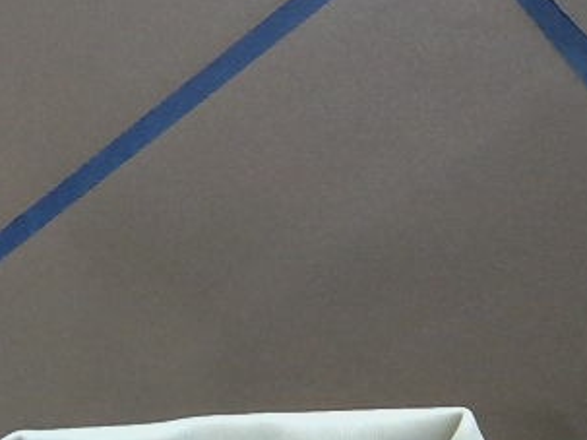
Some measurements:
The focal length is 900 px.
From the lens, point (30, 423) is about 31 cm away.
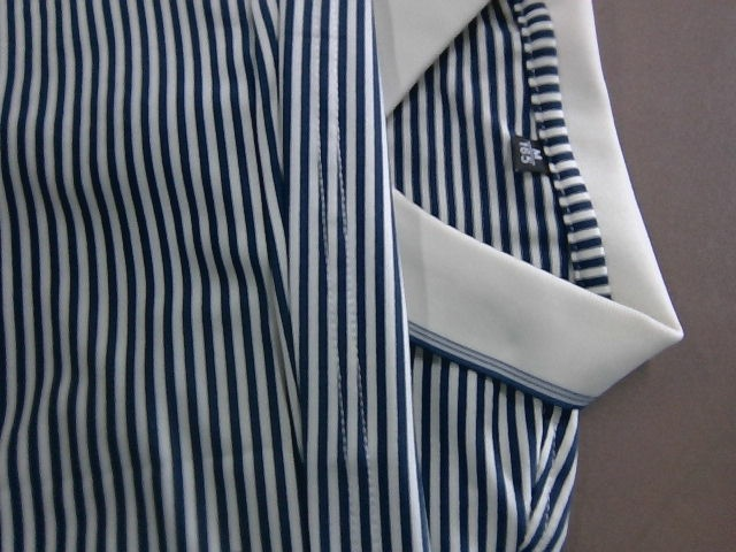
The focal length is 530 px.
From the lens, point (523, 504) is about 17 cm away.
